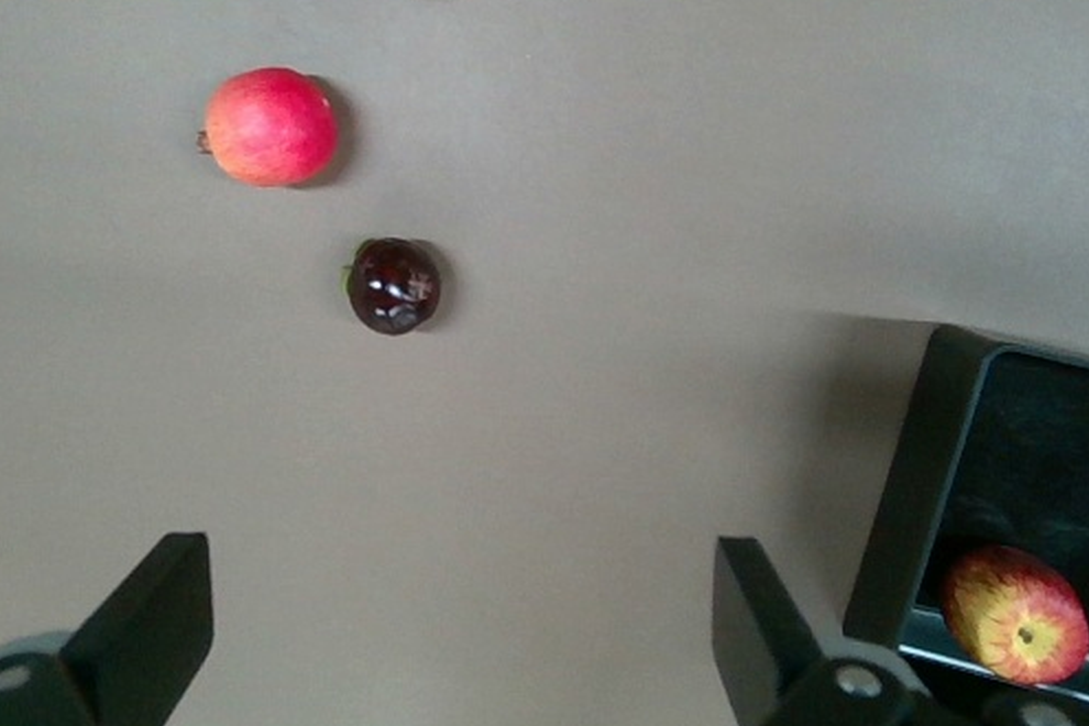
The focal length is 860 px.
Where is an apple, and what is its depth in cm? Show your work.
Position in the image: (1015, 612)
Edge pixels: (984, 664), (1048, 567)
Apparent size = sqrt((1048 - 984)^2 + (664 - 567)^2) = 116 px
True size ≈ 6.8 cm
Depth = focal length * true size / apparent size = 860 * 6.8 / 116 = 50.4 cm
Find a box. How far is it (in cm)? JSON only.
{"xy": [1019, 452], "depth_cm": 53.4}
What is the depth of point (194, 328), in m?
0.61
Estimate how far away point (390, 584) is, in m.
0.61
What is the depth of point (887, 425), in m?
0.55
